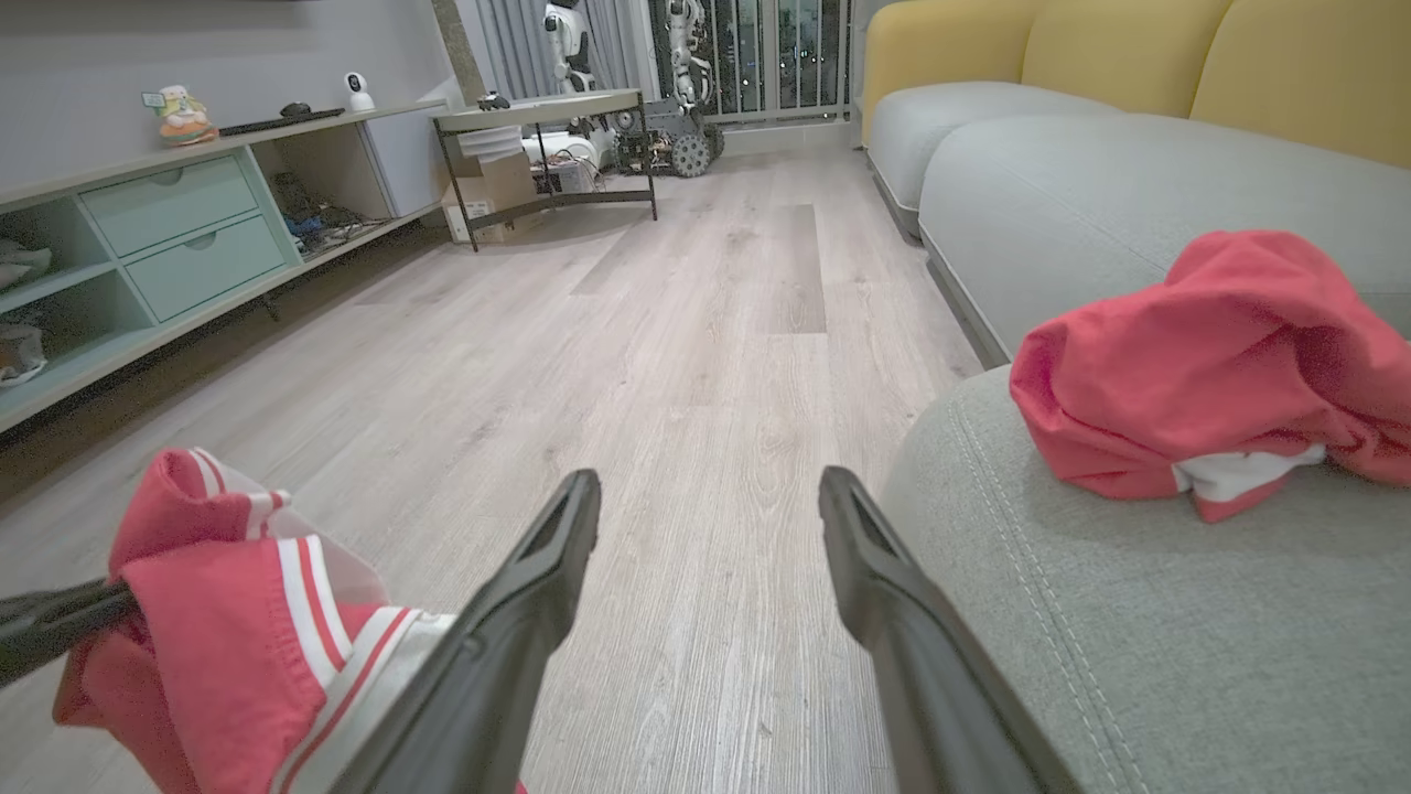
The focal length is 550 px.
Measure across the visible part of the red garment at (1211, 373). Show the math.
Real size ≈ 12.2 cm
Edges: (1188, 246), (1237, 511)
Size in the image = sqrt((1237 - 1188)^2 + (511 - 246)^2) = 269 px
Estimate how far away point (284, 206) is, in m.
1.931
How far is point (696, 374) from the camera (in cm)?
117.7
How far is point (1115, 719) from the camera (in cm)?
20.3
